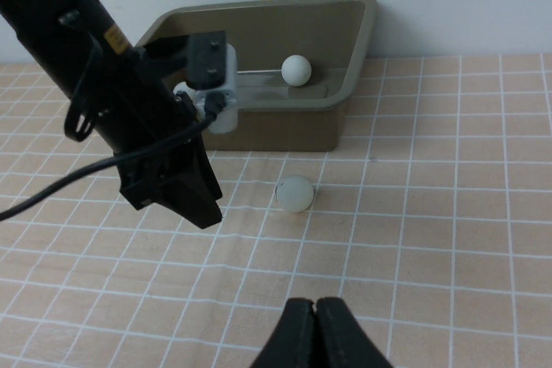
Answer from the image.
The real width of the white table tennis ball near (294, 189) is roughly four centimetres.
